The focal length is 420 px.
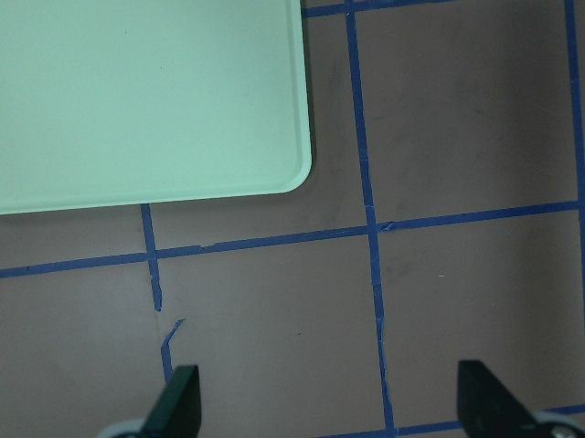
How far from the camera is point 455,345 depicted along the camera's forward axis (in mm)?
491

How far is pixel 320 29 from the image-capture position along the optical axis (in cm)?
45.0

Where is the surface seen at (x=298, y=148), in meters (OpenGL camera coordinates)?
(0.005, 0.079, -0.460)

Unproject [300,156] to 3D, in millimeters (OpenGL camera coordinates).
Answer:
(7, 70, -460)

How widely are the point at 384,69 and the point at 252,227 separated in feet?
0.730

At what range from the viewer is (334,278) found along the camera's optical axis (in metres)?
0.478

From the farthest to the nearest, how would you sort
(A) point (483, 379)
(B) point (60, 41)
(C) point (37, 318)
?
(C) point (37, 318) > (B) point (60, 41) > (A) point (483, 379)

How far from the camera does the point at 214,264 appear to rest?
1.550 ft

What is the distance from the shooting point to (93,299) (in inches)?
18.60

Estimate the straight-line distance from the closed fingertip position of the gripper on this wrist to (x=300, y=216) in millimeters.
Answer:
316

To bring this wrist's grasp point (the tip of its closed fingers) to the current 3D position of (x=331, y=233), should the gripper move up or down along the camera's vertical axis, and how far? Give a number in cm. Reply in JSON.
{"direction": "up", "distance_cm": 4.4}

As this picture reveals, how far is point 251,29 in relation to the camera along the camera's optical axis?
447mm

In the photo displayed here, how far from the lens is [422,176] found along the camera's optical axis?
46.9cm

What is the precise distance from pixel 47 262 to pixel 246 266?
21.9 centimetres

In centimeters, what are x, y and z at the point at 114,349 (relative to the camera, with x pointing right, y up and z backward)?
(-20.2, -14.7, -47.9)

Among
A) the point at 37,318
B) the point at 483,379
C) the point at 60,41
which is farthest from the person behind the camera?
the point at 37,318

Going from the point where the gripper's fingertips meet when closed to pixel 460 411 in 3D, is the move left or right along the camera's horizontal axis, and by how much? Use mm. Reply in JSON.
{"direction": "right", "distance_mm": 45}

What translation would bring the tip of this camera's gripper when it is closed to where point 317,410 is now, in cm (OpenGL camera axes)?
(1.6, -16.4, -33.4)

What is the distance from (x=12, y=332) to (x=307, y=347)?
33.2 centimetres

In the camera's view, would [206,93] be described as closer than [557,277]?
Yes

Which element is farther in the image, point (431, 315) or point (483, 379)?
point (431, 315)

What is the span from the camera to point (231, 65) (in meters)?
0.450

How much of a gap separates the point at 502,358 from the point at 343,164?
0.293m

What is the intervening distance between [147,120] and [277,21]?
0.173m

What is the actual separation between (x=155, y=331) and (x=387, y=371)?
10.58 inches

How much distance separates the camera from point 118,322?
47.6 cm

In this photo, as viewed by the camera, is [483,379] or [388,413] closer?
[483,379]
